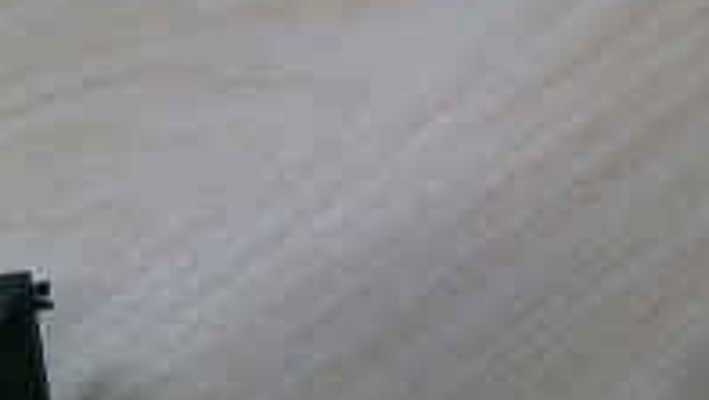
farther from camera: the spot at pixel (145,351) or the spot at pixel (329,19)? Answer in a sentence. Of the spot at pixel (145,351) and the spot at pixel (329,19), the more remote from the camera is the spot at pixel (329,19).
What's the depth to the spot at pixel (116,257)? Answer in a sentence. From the viewpoint of this photo, the spot at pixel (116,257) is 10.8 centimeters away.
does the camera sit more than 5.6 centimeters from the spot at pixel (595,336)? Yes.
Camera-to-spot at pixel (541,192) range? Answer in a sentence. The distance from the camera to the spot at pixel (541,192) comes out to 11.3 centimeters.
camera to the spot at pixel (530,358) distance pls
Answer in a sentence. The estimated depth of the spot at pixel (530,358) from the camera is 10.0 centimeters.
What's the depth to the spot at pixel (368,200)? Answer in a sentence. In this image, the depth of the spot at pixel (368,200) is roughly 11.2 centimeters.
